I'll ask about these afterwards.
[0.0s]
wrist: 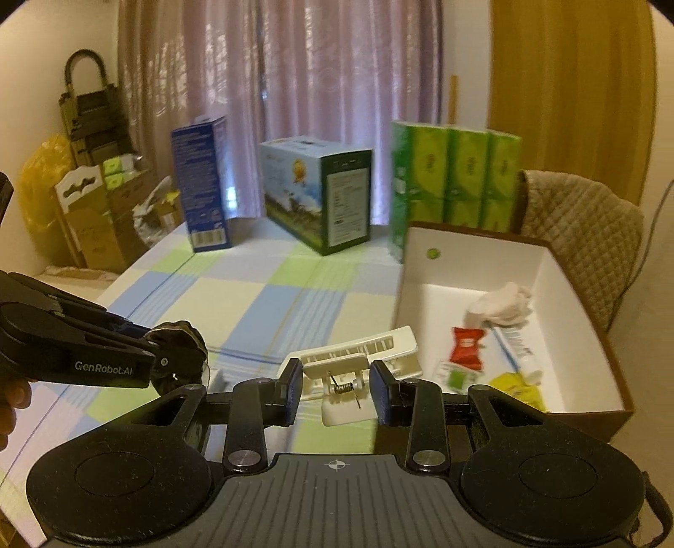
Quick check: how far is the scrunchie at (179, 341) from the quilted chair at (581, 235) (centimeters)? About 82.2cm
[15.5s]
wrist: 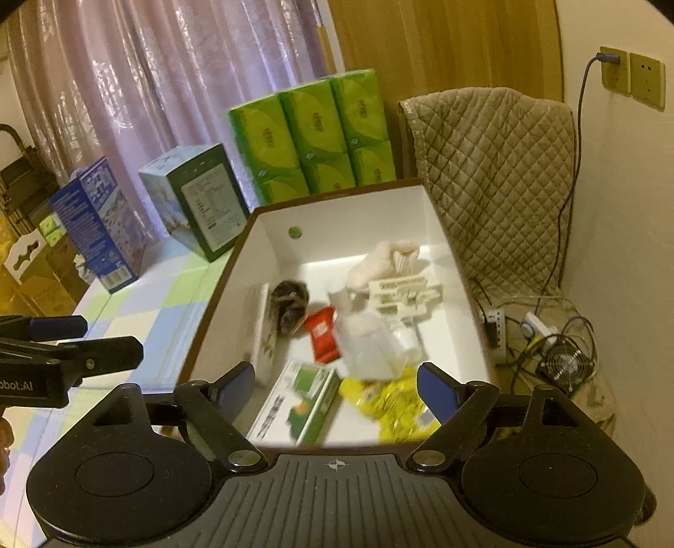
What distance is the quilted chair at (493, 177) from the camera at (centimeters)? About 58.2cm
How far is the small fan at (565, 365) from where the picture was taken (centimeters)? About 54.6cm
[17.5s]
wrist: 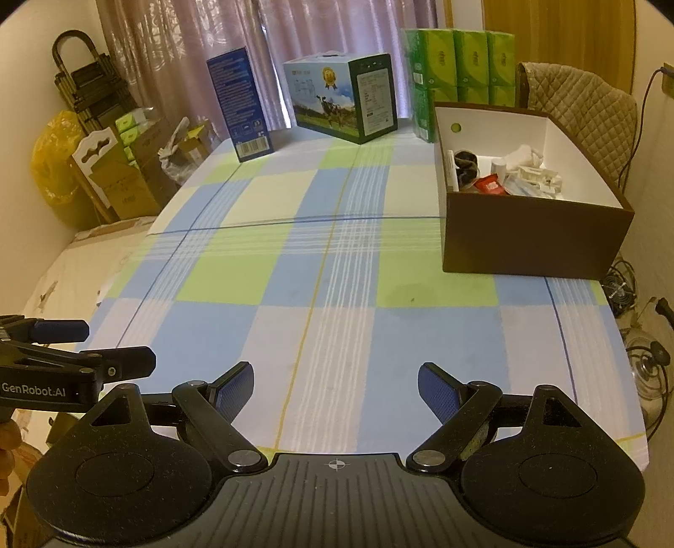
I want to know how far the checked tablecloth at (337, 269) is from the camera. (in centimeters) About 42.0cm
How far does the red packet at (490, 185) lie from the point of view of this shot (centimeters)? About 45.0cm
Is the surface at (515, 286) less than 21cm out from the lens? No
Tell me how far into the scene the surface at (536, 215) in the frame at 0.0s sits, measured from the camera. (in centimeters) About 59.1cm
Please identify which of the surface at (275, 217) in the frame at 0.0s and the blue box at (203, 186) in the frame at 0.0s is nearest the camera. The blue box at (203, 186) in the frame at 0.0s
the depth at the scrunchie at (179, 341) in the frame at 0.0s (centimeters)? About 20.1cm
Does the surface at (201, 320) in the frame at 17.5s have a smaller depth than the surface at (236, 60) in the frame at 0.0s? Yes
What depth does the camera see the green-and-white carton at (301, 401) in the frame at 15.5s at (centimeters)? About 29.9cm
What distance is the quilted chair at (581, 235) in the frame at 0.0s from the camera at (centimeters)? About 58.9cm
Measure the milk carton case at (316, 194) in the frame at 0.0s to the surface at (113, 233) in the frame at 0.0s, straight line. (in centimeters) About 100.1cm
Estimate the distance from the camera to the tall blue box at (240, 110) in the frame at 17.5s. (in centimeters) About 61.3cm
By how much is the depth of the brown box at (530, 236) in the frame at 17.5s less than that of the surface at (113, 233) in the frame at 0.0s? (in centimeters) 73.5cm
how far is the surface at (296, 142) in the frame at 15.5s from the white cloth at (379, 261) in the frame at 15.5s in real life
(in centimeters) About 24.5cm
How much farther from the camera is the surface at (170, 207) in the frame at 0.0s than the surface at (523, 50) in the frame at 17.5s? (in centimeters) 58.9cm
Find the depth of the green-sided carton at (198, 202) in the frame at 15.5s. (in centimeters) About 52.4cm
